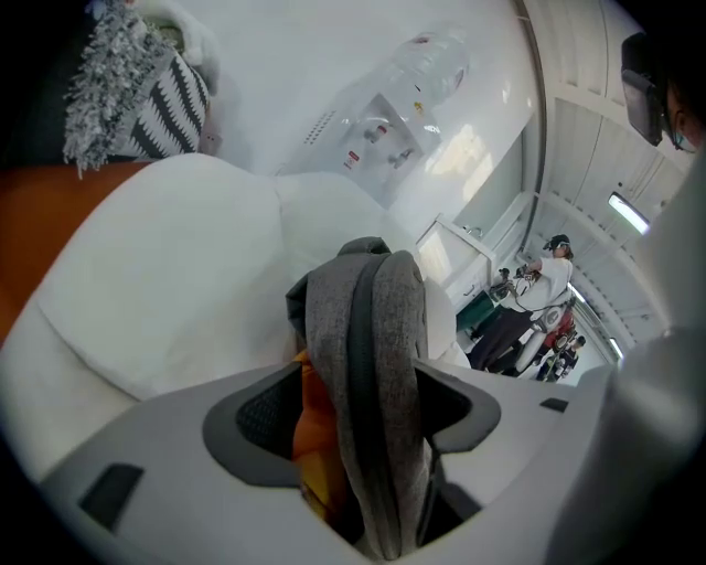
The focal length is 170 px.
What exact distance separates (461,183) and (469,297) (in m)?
1.032

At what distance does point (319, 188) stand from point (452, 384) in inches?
11.50

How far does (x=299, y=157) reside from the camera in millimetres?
544

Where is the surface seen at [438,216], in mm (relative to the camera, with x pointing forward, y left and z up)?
(1147, -634, 481)

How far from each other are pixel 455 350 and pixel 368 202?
0.538 metres

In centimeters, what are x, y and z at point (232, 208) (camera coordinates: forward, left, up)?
(13.8, 12.4, 7.3)

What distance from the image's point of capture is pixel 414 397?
0.081 meters

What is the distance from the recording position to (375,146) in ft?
1.239

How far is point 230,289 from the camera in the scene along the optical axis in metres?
0.126

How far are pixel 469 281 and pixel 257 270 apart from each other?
1.254 m

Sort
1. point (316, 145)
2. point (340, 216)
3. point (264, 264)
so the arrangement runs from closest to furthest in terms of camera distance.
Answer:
point (264, 264)
point (340, 216)
point (316, 145)

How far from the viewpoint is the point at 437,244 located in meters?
1.135

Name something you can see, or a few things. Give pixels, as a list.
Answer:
- backpack (370, 363)

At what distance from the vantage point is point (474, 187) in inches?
43.38

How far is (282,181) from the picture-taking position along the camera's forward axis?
0.213m

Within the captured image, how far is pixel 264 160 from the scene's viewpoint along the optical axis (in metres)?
0.496

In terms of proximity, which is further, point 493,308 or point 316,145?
point 493,308

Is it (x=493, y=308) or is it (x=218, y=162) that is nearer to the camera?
(x=218, y=162)
